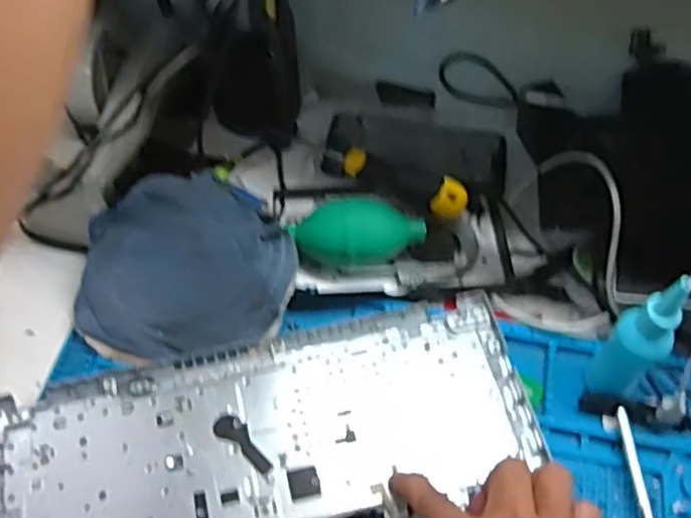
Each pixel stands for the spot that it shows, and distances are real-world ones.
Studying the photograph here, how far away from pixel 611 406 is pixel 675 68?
312 mm

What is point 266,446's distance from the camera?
44.4cm

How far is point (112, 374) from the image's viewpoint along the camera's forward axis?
472 mm

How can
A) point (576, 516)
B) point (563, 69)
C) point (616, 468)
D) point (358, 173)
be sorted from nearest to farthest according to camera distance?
point (576, 516)
point (616, 468)
point (358, 173)
point (563, 69)

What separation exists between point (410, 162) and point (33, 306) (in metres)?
0.325

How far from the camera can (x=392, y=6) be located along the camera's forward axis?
0.631 meters

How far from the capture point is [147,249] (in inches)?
20.56

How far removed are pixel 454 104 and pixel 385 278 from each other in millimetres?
226

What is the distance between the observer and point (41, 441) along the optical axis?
17.54 inches

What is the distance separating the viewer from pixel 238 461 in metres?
0.438

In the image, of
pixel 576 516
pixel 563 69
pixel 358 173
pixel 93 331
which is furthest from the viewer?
pixel 563 69

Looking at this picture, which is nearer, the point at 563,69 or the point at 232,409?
the point at 232,409

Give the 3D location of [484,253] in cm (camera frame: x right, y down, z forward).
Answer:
(10.8, -0.3, 54.0)

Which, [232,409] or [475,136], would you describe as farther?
[475,136]

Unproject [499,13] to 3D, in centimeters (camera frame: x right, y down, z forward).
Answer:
(13.2, -20.8, 62.1)

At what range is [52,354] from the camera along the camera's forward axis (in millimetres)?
505

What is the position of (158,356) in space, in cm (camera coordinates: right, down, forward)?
(-13.2, 7.0, 47.9)

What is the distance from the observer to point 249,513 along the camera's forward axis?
416 mm

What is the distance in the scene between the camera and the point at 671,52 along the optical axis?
58.5 cm

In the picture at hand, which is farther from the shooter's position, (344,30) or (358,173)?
(344,30)

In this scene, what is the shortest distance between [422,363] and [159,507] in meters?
0.201

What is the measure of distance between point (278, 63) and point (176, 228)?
162 millimetres

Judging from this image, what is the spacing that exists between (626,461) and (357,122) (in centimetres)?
36.0
